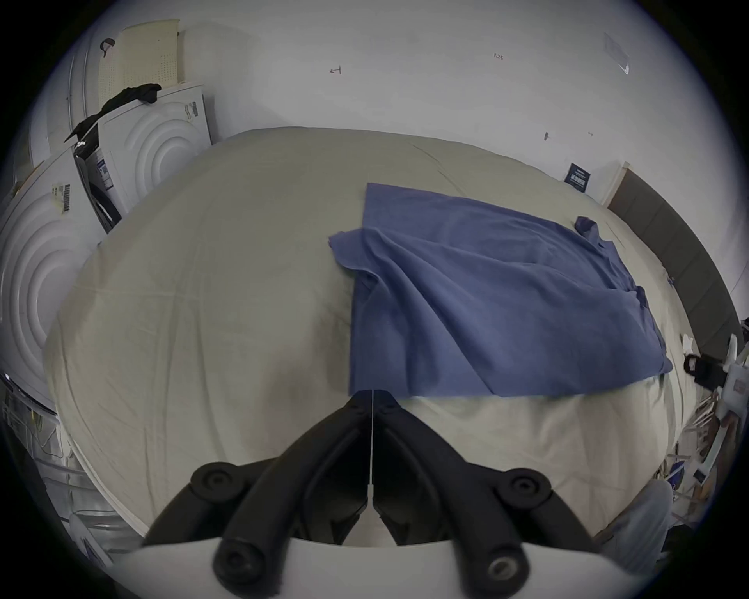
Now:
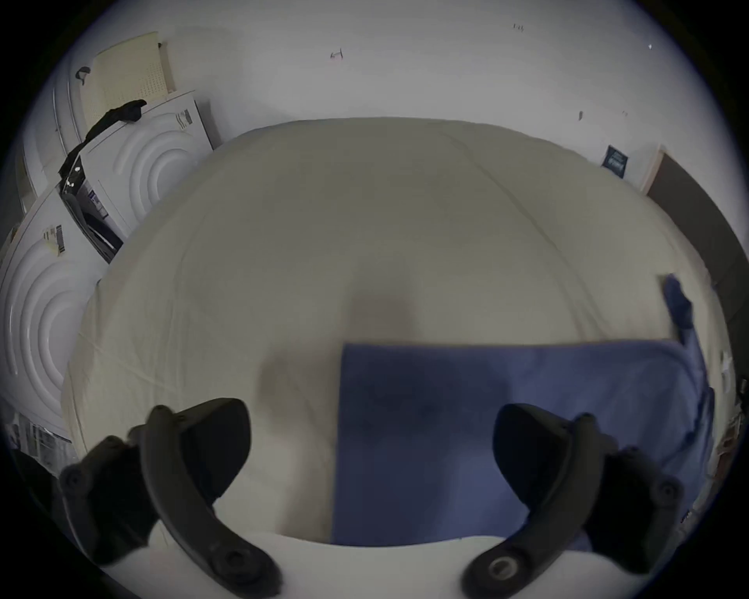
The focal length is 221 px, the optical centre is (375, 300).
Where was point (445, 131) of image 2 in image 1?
[418, 146]
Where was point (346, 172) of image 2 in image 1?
[338, 169]
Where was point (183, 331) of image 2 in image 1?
[209, 259]
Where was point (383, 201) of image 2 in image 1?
[365, 189]
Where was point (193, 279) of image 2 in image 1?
[217, 228]
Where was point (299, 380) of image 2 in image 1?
[307, 277]
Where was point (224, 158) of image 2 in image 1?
[228, 150]
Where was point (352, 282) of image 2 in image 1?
[344, 229]
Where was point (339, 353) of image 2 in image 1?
[335, 263]
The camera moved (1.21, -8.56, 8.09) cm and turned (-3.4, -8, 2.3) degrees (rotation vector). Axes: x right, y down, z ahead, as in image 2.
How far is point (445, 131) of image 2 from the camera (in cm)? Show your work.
In image 1: (418, 146)
Lens distortion: too large to triangulate
Depth by eye ~ 42.4 cm
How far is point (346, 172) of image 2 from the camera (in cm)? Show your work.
In image 1: (338, 169)
Lens distortion: too large to triangulate
Depth by eye ~ 28.6 cm
